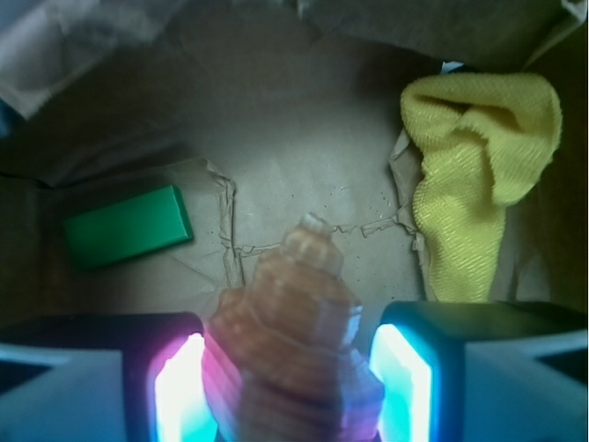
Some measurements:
### Quick check: how far is the spot at pixel 101,250 from the spot at pixel 525,206 (mm)? Answer in JSON.
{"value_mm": 238}

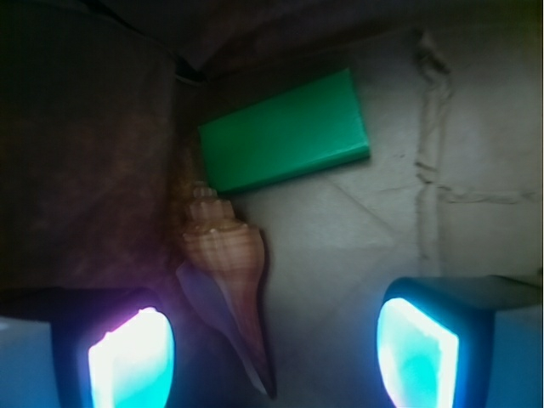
### Quick check: how far is the spot at pixel 453,106 from the spot at pixel 77,264 (mm)? Answer in JSON.
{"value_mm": 138}

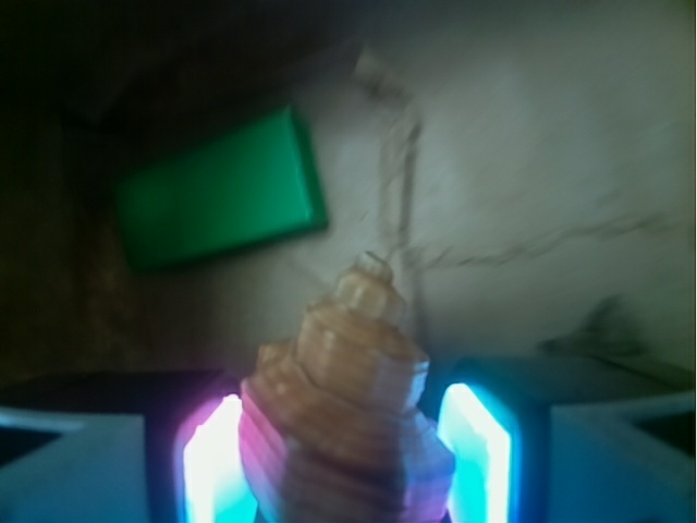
### Quick check: how far is the spot at pixel 26,196 from the spot at pixel 508,296 (mm)? Answer in JSON.
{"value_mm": 133}

